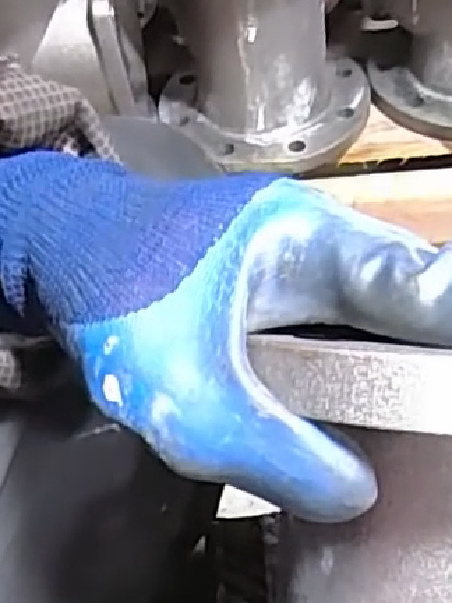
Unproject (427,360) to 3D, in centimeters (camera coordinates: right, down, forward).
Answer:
(4.5, 1.3, 18.5)

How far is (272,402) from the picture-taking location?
0.650 ft

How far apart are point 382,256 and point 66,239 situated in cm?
8.9

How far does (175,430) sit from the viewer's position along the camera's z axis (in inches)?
7.94

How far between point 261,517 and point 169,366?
1.049 feet

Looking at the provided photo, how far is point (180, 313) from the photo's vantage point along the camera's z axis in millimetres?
209

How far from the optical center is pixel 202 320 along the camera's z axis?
20.8cm

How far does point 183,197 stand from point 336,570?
118mm

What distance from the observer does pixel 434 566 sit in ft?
0.745

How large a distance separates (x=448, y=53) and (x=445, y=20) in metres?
0.031

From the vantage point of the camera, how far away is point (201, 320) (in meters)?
0.208

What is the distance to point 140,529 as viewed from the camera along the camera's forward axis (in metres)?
0.341

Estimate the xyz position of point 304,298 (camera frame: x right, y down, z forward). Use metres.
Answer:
(0.020, -0.001, 0.210)

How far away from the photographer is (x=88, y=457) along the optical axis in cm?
31.7

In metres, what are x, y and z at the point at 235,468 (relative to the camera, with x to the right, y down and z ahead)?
(0.002, 0.040, 0.200)

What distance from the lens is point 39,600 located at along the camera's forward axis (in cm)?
33.8

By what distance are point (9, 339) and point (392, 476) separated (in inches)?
5.06
